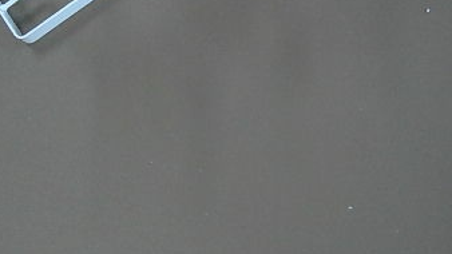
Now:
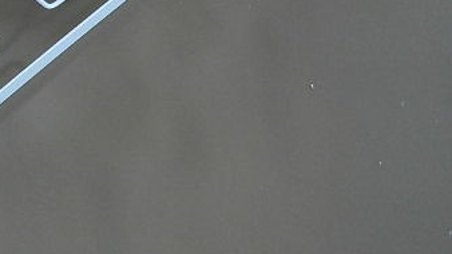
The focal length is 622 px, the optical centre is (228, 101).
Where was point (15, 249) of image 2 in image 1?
[107, 137]
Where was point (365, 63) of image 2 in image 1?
out of view
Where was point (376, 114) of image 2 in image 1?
out of view
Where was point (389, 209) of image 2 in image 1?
out of view
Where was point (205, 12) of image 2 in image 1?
out of view
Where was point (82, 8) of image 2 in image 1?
out of view
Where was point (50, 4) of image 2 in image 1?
out of view
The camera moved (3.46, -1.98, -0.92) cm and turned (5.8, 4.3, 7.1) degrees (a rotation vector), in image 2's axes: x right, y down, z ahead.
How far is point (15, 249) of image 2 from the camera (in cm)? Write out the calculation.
Same point in image 1: (107, 137)
Lens distortion: small
Corrected for the turn = (107, 137) rotated by (-5.8, -4.3, -7.1) degrees = (66, 220)
Disparity in x = 66 − 15 = 51 px
Pixels from centre = 66 − 228 = -162 px
Depth = (focal length × move right − pixels from centre × move ahead) / disparity = (622 × 3.46 − (-162) × (-0.92)) / 51 = (2152.12 − 149.04) / 51 = 2003.08 / 51 = 39.3 cm
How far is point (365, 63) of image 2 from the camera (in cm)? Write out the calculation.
Same point in image 1: out of view, so can't triangulate
Depth ≈ 41.6 cm
